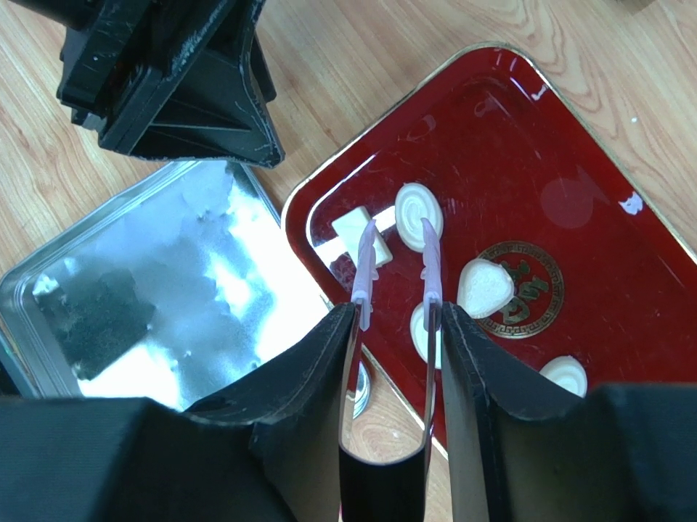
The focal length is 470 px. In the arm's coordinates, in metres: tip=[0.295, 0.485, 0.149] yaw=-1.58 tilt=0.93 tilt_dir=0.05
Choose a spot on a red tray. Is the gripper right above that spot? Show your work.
Red tray: at (484, 138)
Spot straight below the gripper: (414, 298)
Offset right in the image ~ 0.041 m
Offset up in the image ~ 0.090 m
Image right, in the arm's axes = (cos(yaw), sin(yaw)) = (cos(-1.58), sin(-1.58)) = (-0.009, -1.000)
Image up, in the arm's axes = (-sin(yaw), cos(yaw)) = (1.000, -0.009)
Move = offset right * image right + offset up * image up = 0.041 * (-0.009, -1.000) + 0.090 * (1.000, -0.009) = (0.090, -0.042) m
Target = tip + move = (0.295, 0.485) + (0.090, -0.042) = (0.385, 0.443) m
Distance to move = sqrt(0.090**2 + (-0.042)**2) = 0.099 m
Lined up (within 0.02 m)? 0.099 >= 0.02, so no
